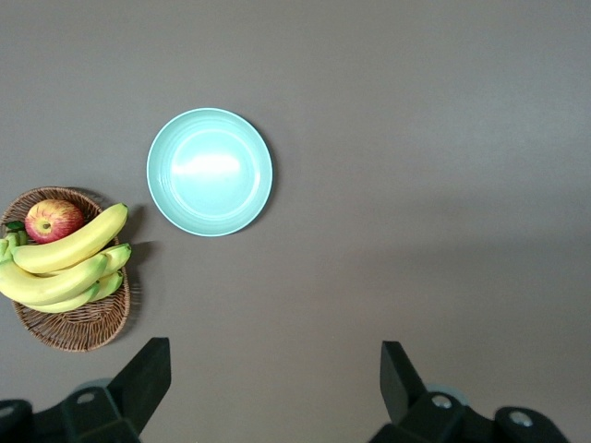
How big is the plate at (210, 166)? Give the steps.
Physical size ~ 19.8 cm
Edges: (209, 108), (209, 235)
Apparent size = 235 - 108 = 127 px
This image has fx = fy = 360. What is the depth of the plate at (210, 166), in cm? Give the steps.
Depth = focal length * physical size / apparent size = 360 * 19.8 / 127 = 56.1 cm
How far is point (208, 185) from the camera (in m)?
0.576
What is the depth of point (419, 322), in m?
0.600
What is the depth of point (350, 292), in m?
0.598
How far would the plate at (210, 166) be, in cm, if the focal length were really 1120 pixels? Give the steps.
Depth = focal length * physical size / apparent size = 1120 * 19.8 / 127 = 174.6 cm
